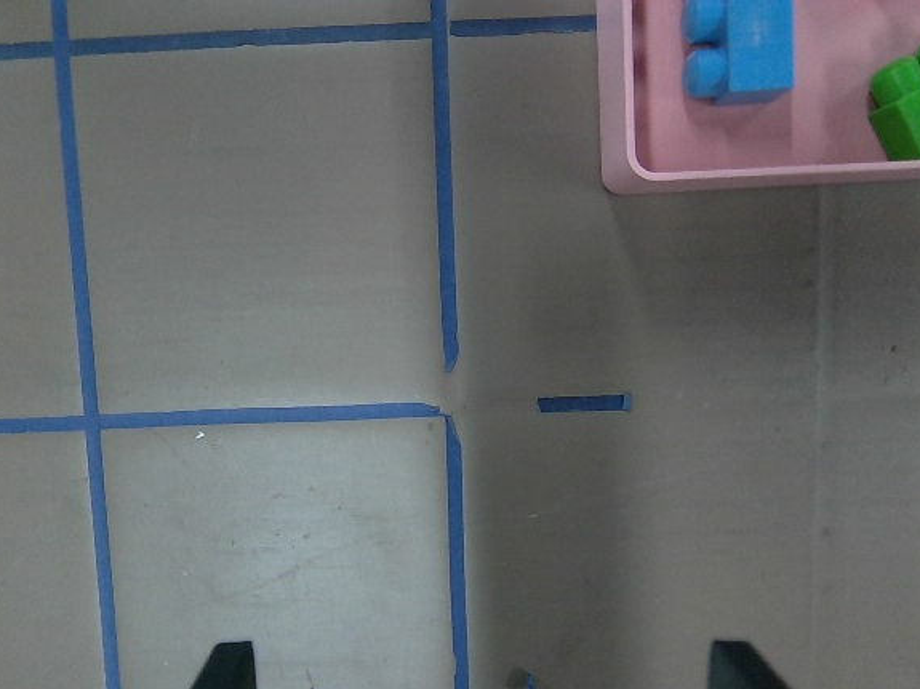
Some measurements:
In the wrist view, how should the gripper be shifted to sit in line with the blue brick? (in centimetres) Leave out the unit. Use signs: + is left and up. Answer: -16.7, 21.5
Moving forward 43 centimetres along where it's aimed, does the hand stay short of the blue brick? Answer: no
